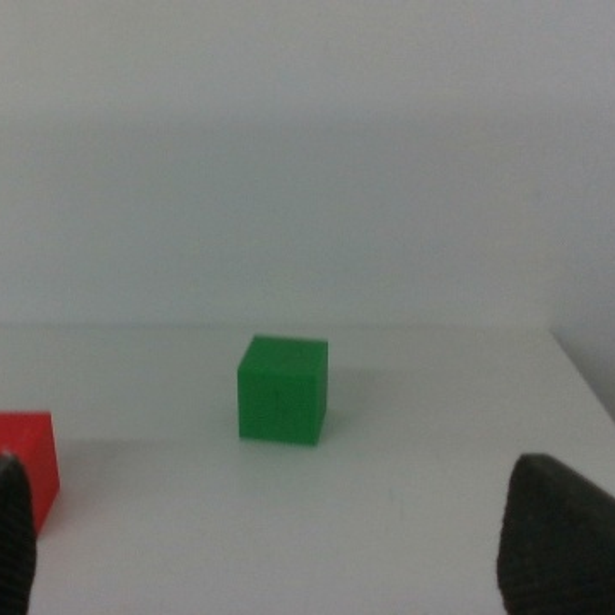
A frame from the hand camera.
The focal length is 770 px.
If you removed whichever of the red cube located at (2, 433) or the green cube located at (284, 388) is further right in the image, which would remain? The red cube
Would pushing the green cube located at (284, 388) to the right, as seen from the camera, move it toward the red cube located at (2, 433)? No
